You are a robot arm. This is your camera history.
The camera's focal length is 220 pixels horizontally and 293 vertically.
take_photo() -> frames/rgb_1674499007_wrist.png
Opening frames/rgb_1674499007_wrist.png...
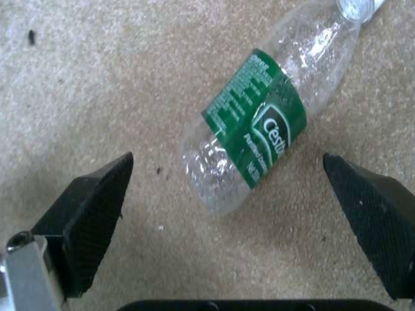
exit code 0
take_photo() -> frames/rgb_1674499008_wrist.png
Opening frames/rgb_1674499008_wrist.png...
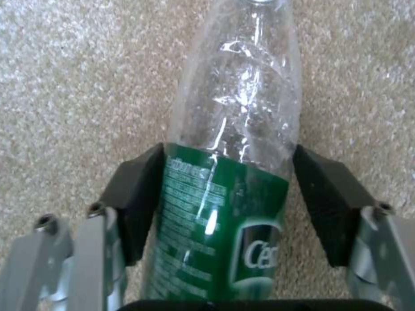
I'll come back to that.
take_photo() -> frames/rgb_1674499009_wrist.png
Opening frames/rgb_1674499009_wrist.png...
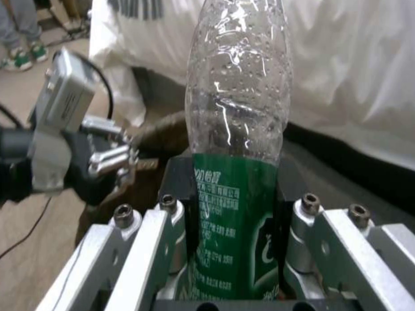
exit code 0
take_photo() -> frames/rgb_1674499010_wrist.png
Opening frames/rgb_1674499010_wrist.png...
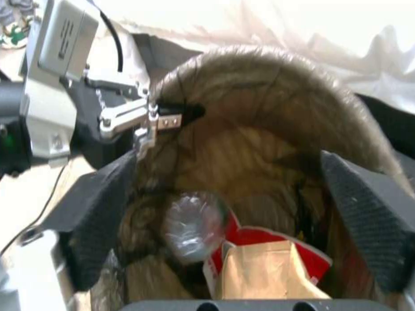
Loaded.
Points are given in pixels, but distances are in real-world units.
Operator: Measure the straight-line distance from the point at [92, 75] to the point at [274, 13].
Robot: The distance separating the point at [92, 75] and the point at [274, 13] is roughly 358 mm.
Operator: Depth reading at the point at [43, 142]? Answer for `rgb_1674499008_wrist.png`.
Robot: The photo places the point at [43, 142] at a depth of 137 mm.
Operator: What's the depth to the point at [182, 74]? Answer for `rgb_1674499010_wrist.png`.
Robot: The distance from the camera to the point at [182, 74] is 228 mm.
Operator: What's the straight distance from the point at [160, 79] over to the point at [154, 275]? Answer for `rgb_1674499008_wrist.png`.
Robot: The 3D distance between the point at [160, 79] and the point at [154, 275] comes to 85 mm.
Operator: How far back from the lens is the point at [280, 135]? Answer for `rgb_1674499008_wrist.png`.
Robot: The point at [280, 135] appears at a camera distance of 111 mm.
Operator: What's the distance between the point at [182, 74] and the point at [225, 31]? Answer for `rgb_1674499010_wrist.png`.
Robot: Straight-line distance, the point at [182, 74] to the point at [225, 31]: 385 mm.
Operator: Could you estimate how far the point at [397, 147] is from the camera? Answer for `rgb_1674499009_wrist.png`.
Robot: As far as I can tell, the point at [397, 147] is 279 mm from the camera.
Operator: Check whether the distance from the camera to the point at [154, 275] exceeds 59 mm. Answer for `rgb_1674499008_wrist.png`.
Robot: Yes
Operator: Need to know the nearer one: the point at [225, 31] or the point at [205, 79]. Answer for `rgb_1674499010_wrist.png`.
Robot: Of the point at [225, 31] and the point at [205, 79], the shallower in depth is the point at [205, 79].
